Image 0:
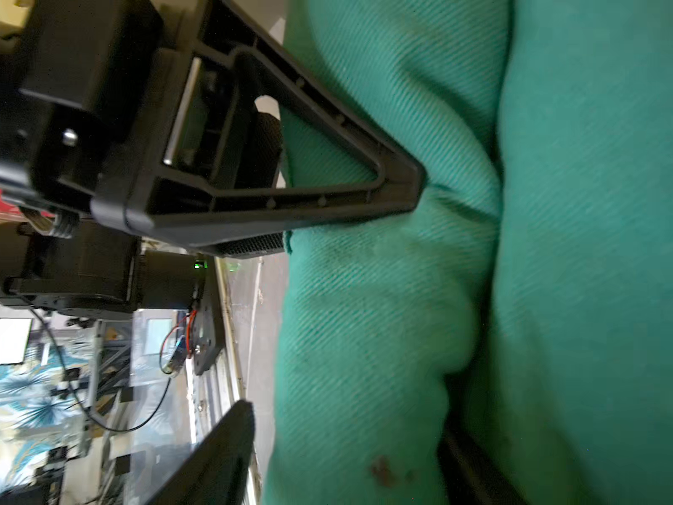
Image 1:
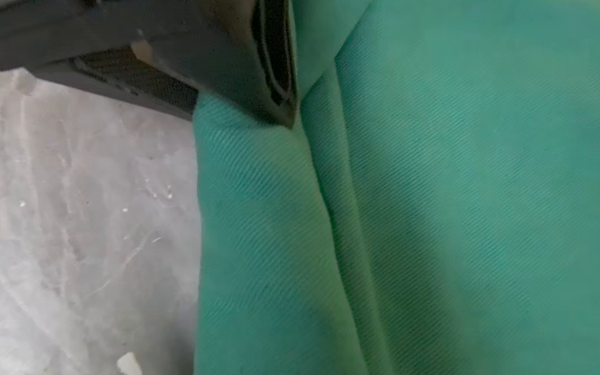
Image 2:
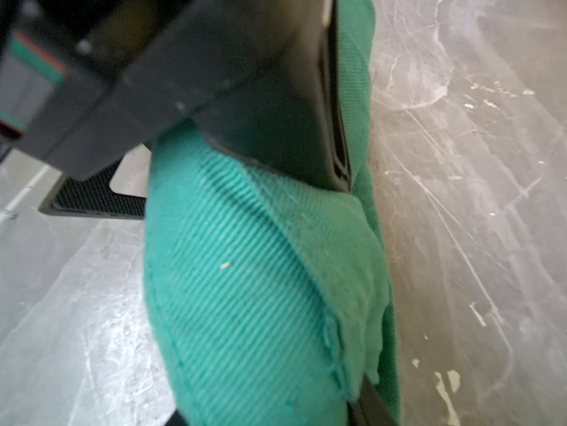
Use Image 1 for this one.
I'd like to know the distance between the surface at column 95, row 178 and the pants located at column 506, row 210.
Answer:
About 17.4 cm
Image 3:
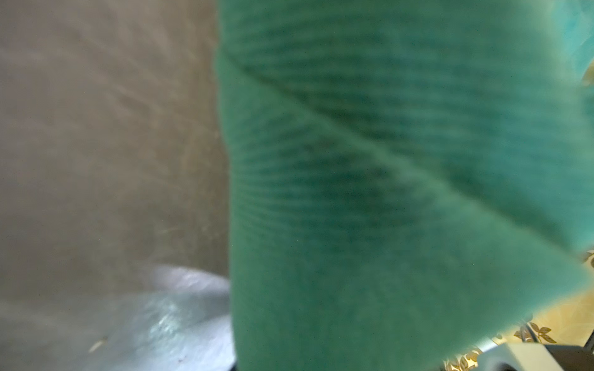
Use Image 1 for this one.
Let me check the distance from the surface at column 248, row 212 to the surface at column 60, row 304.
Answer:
About 7.9 cm
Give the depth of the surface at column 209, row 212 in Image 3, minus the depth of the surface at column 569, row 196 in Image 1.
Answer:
-13.6 cm
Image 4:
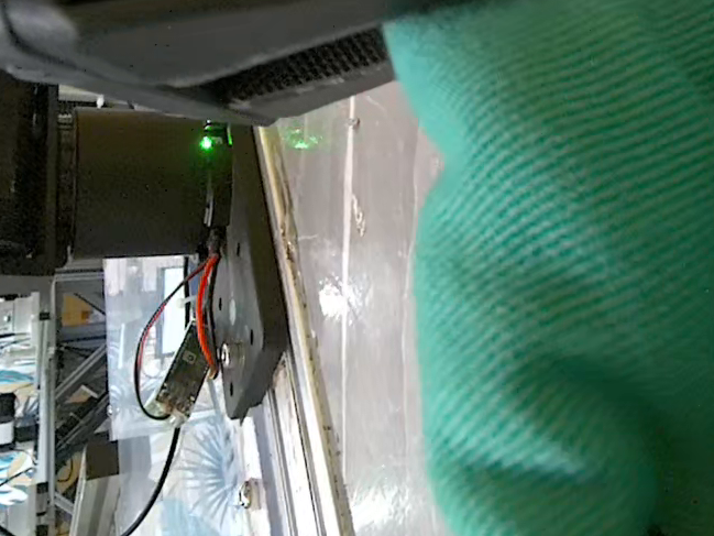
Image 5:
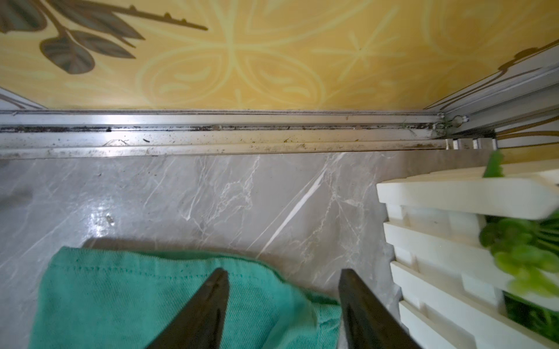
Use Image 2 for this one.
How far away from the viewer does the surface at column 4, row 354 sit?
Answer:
About 10.5 cm
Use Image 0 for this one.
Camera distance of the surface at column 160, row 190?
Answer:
About 8.0 cm
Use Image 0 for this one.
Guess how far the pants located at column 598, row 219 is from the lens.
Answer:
About 6.1 cm
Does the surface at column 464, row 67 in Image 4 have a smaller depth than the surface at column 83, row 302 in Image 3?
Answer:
No
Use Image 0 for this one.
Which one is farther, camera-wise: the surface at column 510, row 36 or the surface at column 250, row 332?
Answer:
The surface at column 250, row 332
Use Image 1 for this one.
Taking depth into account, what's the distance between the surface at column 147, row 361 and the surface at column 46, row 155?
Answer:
About 8.3 cm
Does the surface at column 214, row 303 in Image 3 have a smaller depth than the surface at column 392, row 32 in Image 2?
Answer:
Yes
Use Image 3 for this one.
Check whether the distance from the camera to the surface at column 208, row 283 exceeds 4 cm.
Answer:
Yes
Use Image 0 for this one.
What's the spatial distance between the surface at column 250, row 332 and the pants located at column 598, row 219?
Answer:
About 24.3 cm
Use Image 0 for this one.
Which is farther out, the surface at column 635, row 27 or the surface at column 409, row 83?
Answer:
The surface at column 409, row 83
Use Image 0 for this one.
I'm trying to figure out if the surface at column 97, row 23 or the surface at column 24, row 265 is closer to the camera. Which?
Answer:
The surface at column 97, row 23
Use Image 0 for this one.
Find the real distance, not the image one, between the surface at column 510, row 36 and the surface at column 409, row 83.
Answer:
About 3.1 cm
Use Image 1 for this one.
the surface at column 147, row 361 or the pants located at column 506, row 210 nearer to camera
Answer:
The surface at column 147, row 361
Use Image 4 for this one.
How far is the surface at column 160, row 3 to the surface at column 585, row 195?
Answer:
About 4.9 cm
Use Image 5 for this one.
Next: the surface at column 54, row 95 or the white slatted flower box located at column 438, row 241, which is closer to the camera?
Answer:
The white slatted flower box located at column 438, row 241
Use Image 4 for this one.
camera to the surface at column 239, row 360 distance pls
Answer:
About 34.3 cm
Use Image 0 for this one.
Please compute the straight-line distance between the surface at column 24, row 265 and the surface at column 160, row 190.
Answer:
About 28.1 cm
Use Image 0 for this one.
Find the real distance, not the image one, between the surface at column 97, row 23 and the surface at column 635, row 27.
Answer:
About 12.1 cm
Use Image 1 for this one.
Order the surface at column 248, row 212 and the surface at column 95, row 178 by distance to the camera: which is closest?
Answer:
The surface at column 248, row 212
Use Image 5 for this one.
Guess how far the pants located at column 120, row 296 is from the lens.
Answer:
About 14.8 cm
